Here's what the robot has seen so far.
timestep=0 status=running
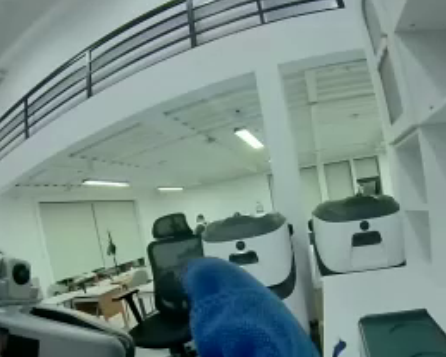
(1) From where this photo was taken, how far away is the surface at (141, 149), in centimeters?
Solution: Roughly 421 cm from the viewpoint.
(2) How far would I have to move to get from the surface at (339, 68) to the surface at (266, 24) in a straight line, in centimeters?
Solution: Best guess: 90 cm.
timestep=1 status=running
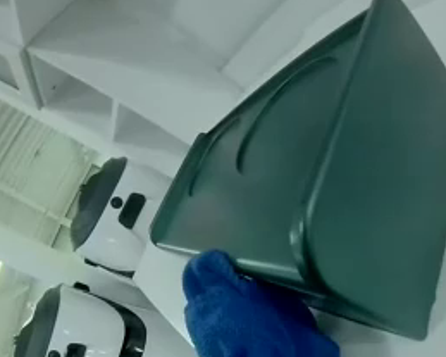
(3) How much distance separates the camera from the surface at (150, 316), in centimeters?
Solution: Roughly 112 cm from the viewpoint.
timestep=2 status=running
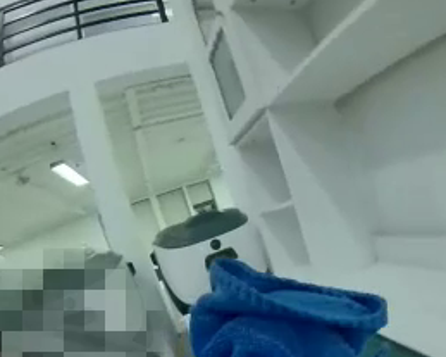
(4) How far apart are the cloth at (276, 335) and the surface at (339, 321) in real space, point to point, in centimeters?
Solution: roughly 3 cm
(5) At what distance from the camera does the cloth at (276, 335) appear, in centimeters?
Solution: 9 cm.
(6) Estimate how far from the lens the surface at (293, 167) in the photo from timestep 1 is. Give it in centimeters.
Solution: Approximately 11 cm.
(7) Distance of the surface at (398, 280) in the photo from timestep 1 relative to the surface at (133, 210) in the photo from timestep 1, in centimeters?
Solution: Roughly 121 cm in a straight line.
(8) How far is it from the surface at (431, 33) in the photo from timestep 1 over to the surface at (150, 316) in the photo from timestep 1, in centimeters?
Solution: Looks like 133 cm.
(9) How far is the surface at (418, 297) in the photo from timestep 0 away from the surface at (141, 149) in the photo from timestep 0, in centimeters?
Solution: Around 416 cm, point to point.
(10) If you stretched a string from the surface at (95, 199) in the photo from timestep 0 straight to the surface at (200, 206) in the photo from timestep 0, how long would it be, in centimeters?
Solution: I'd say 231 cm.
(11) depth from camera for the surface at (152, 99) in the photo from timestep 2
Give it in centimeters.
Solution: 289 cm.
